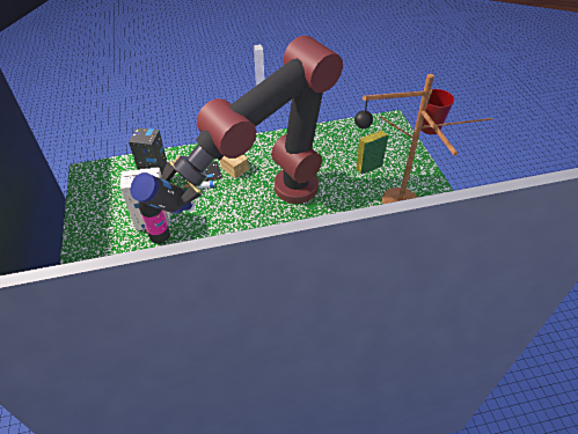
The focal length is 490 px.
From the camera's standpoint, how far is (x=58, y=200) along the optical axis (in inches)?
64.14

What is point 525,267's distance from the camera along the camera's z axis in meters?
0.981

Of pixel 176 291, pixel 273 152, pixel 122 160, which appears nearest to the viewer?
pixel 176 291

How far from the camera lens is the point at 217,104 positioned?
1153 mm

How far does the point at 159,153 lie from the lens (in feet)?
4.669

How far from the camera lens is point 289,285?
826mm

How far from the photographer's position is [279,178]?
1.496 meters

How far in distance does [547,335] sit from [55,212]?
1966 millimetres

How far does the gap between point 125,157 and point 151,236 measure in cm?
39.6

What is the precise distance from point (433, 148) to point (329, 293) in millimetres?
2164

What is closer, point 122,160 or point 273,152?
point 273,152

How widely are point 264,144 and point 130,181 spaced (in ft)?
1.719

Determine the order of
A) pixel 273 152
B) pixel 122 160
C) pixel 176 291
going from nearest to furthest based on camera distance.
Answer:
pixel 176 291, pixel 273 152, pixel 122 160

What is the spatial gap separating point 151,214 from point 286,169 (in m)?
0.397

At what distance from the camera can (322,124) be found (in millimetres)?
1722

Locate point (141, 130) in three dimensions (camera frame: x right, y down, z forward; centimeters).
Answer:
(-43.1, -25.5, 140.1)

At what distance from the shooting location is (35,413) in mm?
957

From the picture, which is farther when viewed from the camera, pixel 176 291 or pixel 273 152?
pixel 273 152

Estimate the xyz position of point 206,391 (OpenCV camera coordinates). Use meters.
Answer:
(-0.180, 0.380, 1.067)

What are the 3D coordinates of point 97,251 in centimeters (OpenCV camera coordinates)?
(-54.1, 9.8, 135.9)

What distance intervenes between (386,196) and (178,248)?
90.3 cm

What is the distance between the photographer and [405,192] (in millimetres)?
1484
